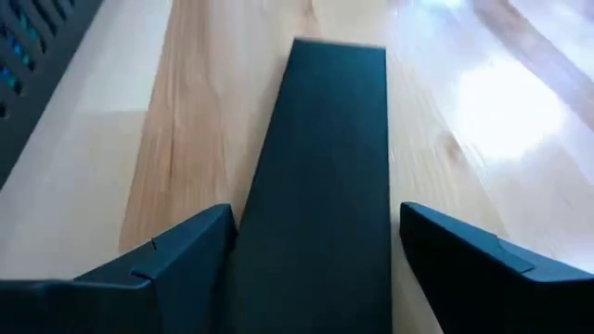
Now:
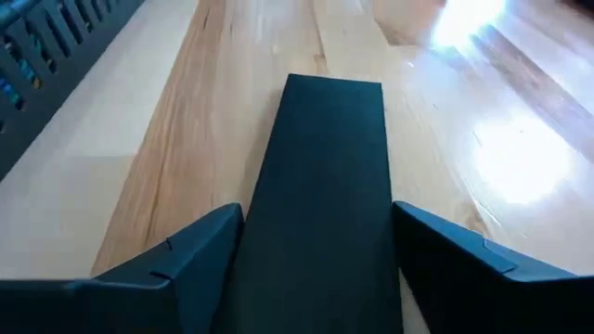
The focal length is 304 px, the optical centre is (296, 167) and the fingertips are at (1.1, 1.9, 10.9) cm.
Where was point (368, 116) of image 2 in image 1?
[371, 87]
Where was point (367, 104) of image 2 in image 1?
[370, 73]
